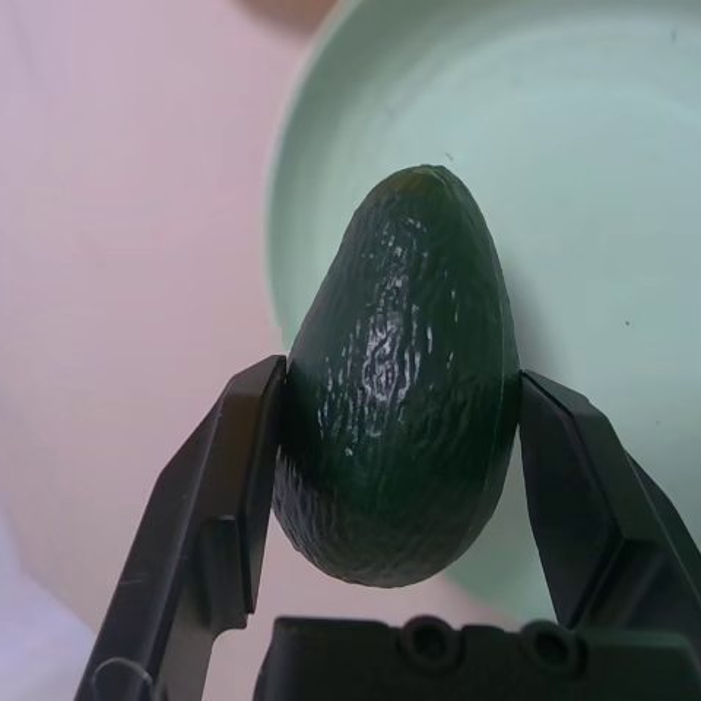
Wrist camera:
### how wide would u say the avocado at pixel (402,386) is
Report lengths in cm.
Somewhere near 4.6 cm.

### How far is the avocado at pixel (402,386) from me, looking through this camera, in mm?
Depth: 101 mm.

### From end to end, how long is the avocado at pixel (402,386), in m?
0.086 m, roughly.

